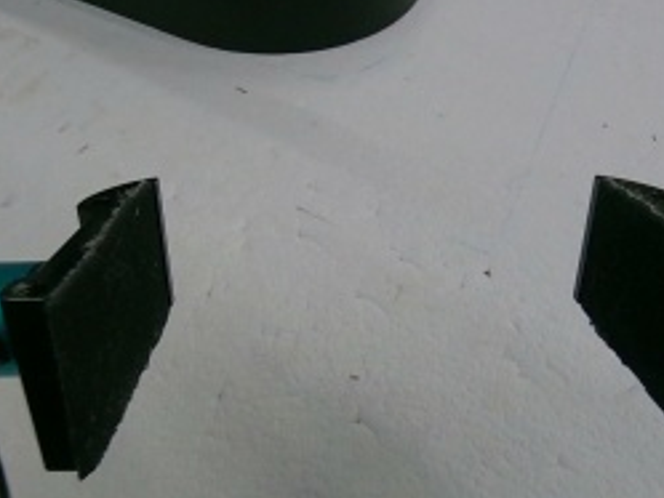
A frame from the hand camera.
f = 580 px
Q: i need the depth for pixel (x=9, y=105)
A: 22.3 cm
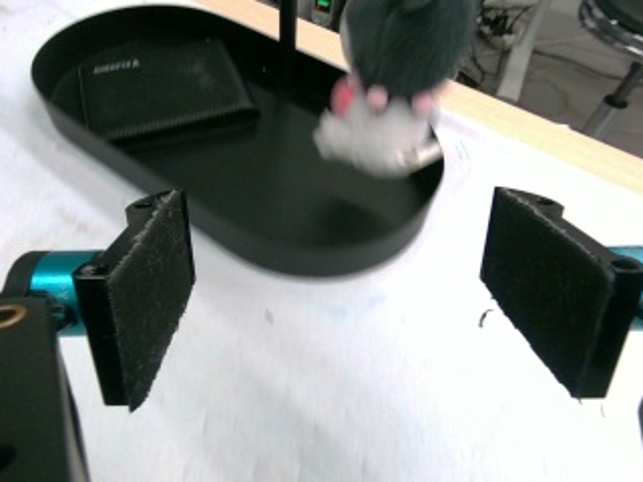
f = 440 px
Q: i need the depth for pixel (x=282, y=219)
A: 26.1 cm
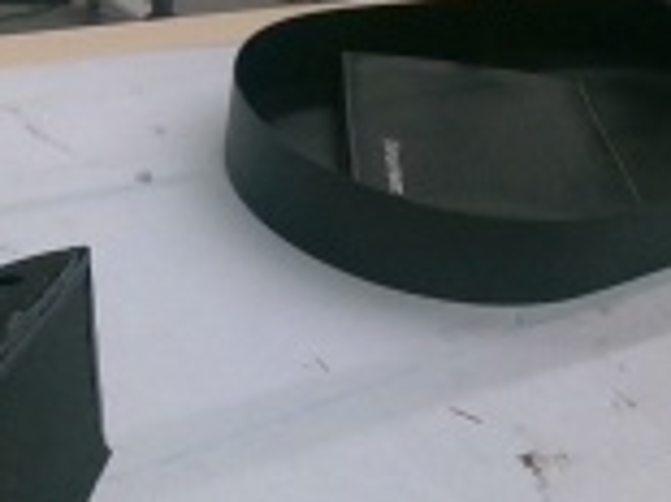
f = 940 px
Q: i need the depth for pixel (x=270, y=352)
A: 24.5 cm
